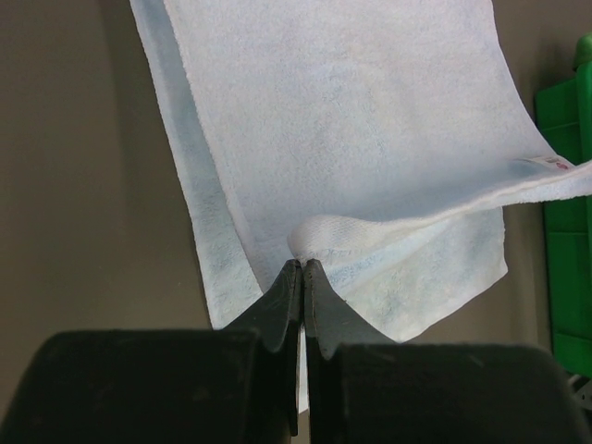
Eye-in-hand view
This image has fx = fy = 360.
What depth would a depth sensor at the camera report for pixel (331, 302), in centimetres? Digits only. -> 9.8
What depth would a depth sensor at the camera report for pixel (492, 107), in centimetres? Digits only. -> 33.4
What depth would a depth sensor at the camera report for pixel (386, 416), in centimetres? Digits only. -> 2.9
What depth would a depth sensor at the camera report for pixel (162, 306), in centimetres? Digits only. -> 21.6
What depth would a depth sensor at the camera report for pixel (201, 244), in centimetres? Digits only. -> 22.8
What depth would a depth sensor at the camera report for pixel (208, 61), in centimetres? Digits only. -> 22.4
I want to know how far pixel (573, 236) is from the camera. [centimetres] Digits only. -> 41.5
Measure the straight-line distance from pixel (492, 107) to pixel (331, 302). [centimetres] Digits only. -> 31.8
